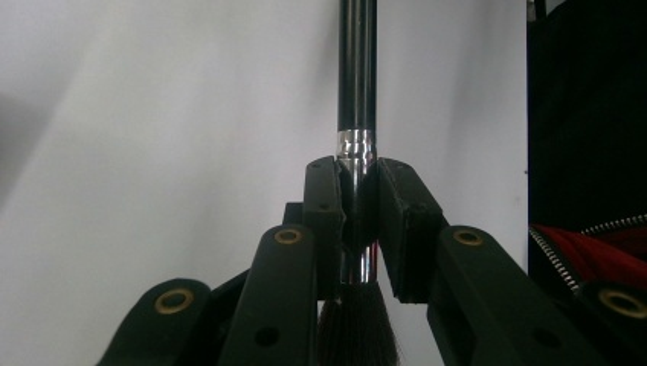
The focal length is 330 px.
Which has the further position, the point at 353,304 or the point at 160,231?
the point at 160,231

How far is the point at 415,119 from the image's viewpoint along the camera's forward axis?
8.11 inches

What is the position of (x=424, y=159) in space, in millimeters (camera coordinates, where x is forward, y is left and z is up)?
(199, -61, 14)

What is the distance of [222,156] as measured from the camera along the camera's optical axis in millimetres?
180

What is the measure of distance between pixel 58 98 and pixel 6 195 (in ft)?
0.181

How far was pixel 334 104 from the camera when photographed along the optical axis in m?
0.200

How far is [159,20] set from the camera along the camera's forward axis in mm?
197

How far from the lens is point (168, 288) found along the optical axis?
0.060 meters

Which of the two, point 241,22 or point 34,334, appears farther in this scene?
point 241,22

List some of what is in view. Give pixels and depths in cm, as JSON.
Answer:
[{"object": "dark bristles", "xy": [354, 330], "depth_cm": 8.4}]

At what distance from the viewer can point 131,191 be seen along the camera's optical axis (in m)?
0.168

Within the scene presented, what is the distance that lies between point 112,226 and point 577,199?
25.7 centimetres

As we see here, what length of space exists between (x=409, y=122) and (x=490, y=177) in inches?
2.36

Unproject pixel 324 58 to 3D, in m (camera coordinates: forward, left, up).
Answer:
(0.208, 0.000, 0.078)

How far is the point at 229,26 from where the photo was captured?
203mm

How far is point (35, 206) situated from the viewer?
159mm

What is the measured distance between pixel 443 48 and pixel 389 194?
18.5 cm

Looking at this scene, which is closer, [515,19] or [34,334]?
[34,334]
